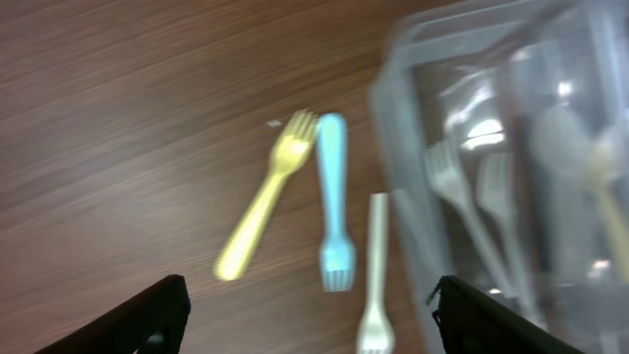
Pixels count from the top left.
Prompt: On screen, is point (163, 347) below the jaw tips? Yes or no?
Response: Yes.

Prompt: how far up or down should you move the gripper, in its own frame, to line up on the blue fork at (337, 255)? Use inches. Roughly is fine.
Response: The TCP, moving up or down in gripper coordinates to center on the blue fork at (337, 255), needs to go 5 inches down.

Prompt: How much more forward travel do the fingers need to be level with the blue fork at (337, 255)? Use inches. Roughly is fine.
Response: Roughly 6 inches ahead of the tips.

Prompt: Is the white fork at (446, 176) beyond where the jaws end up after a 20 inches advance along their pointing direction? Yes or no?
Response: no

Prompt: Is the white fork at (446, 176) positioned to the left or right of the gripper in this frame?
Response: Easy: right.

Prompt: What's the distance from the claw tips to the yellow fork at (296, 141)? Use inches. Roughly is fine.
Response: The fingertips are 8 inches from the yellow fork at (296, 141).

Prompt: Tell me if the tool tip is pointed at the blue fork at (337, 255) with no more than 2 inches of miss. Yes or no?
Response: no

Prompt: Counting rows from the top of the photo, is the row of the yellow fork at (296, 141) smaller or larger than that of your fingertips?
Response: The row number is smaller for the yellow fork at (296, 141).

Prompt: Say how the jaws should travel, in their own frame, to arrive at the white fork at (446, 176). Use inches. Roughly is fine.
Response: The hand-frame displacement from the fingertips to the white fork at (446, 176) is 5 inches to the right, 2 inches down and 7 inches forward.

